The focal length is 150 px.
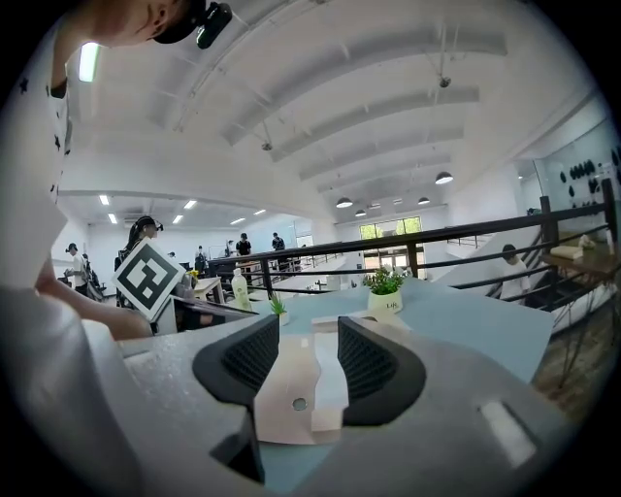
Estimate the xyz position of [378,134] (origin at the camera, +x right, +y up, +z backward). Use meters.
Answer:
(1.945, 3.092, -3.255)

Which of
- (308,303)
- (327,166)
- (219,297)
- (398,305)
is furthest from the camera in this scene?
(327,166)

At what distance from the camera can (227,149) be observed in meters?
2.83

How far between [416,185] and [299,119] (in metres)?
5.63

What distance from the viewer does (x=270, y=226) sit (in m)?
6.23

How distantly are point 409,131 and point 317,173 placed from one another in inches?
127.18

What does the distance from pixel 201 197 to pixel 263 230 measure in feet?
12.49

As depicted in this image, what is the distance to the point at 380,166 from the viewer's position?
188.57 inches

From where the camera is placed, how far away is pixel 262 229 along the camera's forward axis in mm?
6319

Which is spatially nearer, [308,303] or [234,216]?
[308,303]

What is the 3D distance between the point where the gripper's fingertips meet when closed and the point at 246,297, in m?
0.56

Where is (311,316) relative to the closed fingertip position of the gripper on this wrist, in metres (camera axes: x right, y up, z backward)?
(0.020, -0.227, -0.440)

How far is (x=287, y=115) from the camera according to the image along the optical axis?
2.50 m

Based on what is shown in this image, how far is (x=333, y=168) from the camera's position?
4660mm

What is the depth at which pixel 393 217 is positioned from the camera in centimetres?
602.5

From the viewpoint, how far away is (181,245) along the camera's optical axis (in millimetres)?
5245

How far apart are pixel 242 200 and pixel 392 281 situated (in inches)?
144.24

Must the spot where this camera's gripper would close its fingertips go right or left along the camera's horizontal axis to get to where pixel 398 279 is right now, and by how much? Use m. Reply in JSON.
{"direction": "right", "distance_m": 0.320}

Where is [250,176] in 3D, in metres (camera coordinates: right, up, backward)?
(-1.542, 1.869, -3.559)

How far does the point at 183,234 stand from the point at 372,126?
7.96m

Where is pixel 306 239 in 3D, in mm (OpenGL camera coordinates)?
(-102, 282, -6023)

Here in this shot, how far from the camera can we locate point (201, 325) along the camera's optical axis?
0.471 feet

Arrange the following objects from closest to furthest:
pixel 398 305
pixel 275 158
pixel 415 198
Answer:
1. pixel 398 305
2. pixel 275 158
3. pixel 415 198

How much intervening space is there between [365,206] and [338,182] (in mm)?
1753

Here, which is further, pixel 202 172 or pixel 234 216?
pixel 234 216

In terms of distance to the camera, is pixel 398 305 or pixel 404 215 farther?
pixel 404 215

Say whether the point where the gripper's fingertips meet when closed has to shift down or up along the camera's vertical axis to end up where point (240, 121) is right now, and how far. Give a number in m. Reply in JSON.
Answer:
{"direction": "up", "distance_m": 2.589}
